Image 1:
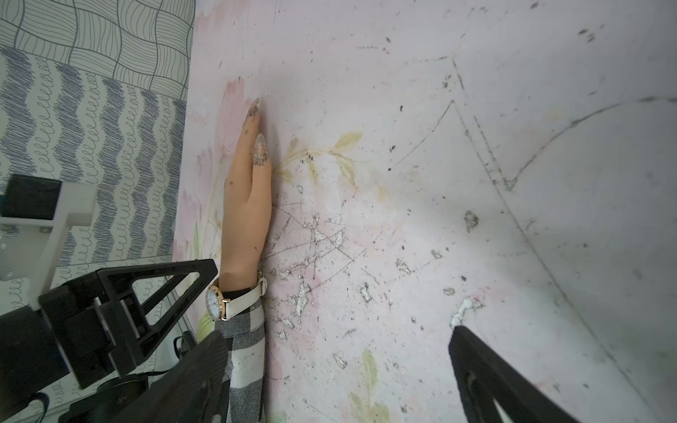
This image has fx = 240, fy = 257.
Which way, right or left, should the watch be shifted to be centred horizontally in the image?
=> Right.
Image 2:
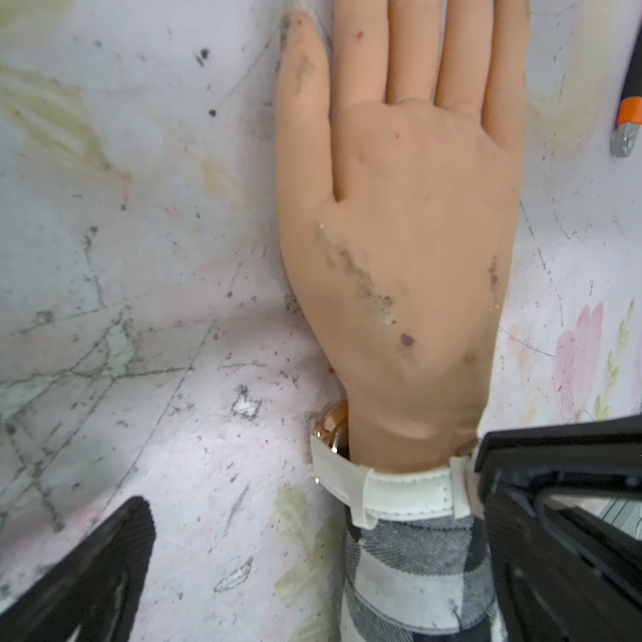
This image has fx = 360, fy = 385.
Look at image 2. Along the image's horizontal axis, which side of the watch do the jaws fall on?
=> Left.
